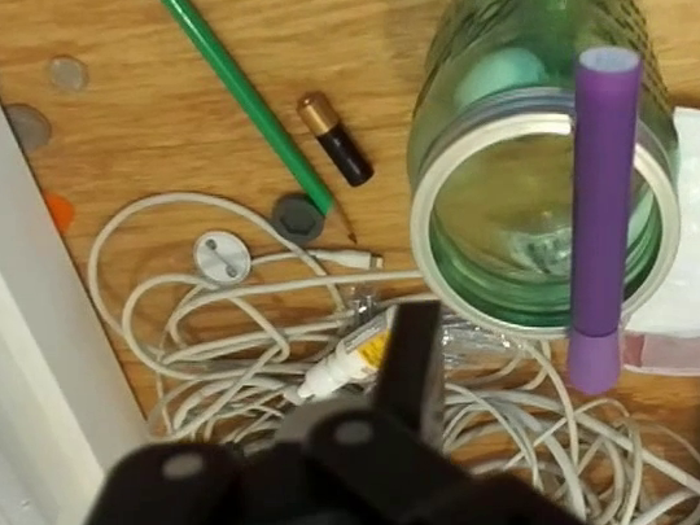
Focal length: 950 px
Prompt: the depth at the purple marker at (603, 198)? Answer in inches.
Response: 10.1

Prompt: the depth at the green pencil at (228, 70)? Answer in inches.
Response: 18.0

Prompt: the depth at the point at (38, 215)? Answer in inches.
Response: 20.4

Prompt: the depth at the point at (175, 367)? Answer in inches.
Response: 21.9

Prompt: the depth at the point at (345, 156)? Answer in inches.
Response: 18.3

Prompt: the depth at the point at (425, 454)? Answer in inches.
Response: 4.4

